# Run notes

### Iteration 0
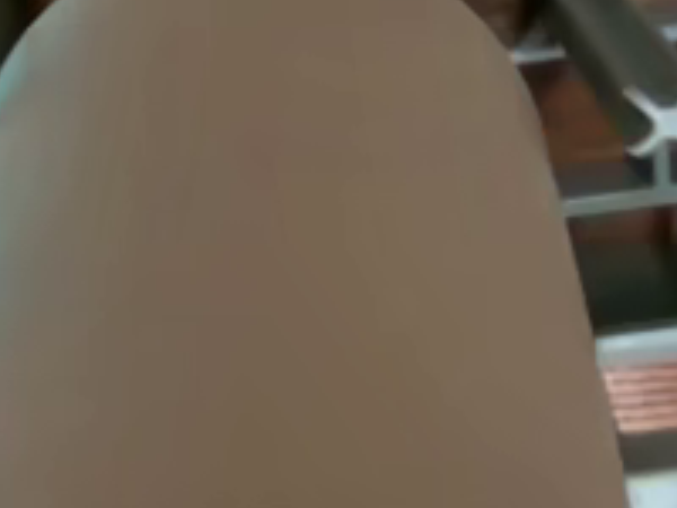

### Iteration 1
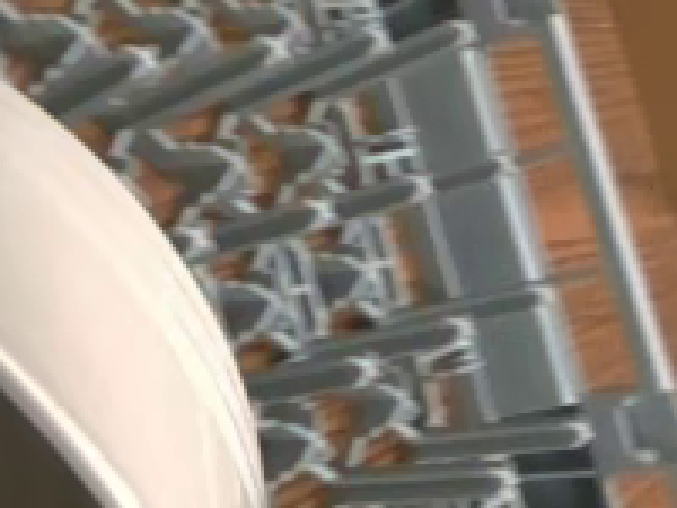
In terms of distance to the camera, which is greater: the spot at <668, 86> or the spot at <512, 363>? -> The spot at <668, 86>
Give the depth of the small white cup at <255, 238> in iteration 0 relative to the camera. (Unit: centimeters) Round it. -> 8 cm
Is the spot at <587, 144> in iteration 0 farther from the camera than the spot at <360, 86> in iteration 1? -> No
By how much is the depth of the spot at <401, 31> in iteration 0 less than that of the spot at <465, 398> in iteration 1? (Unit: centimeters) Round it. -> 39 cm
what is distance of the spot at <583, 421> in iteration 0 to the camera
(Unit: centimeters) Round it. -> 9 cm
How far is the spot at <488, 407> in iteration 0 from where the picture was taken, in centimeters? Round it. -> 8 cm
